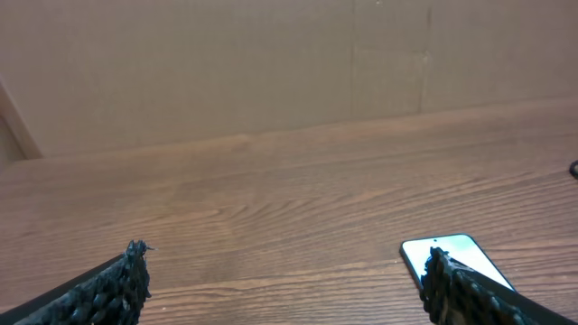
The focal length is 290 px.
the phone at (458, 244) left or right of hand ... right
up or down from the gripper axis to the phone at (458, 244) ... down
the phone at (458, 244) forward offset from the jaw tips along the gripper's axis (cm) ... 16.4
